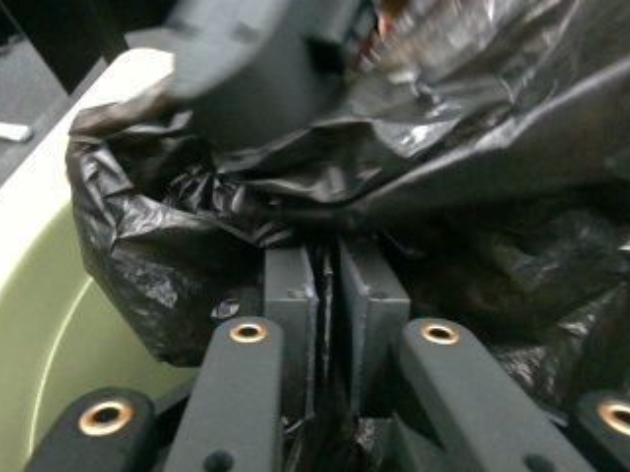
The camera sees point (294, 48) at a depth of 8 cm.
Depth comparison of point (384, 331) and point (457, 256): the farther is point (457, 256).
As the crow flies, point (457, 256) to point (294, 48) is 6 cm.
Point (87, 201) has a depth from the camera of 10 cm.
